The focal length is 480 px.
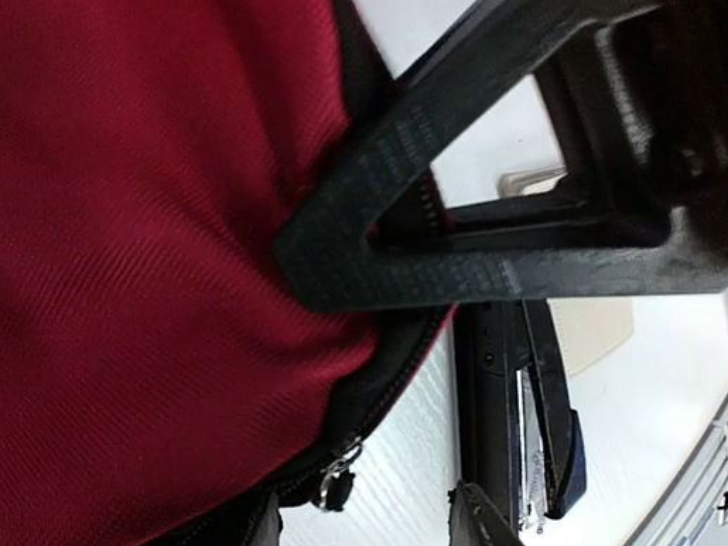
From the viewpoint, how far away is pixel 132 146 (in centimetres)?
8.6

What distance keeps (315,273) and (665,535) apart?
1.355 feet

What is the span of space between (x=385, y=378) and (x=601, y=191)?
0.178ft

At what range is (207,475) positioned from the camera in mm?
82

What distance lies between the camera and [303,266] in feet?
0.253

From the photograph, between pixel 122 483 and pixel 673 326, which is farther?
pixel 673 326

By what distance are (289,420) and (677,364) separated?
0.341 metres

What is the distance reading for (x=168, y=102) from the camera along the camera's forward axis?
0.085 metres

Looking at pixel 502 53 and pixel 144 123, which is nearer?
pixel 502 53

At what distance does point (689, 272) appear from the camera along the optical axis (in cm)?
6.8

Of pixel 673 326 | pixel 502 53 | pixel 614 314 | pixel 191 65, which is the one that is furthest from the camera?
pixel 673 326

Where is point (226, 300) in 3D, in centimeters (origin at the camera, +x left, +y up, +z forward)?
(2.5, -0.5, 8.6)

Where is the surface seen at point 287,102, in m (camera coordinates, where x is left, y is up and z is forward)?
(0.012, 0.027, 0.073)

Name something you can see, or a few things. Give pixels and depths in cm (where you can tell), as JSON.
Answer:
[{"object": "stapler", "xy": [518, 395], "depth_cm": 21.5}, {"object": "zipper pull ring", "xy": [334, 473]}]

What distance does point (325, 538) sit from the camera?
20.1 centimetres

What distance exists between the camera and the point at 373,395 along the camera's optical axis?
88 mm

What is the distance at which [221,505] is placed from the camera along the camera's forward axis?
82mm

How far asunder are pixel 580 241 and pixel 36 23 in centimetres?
11.5
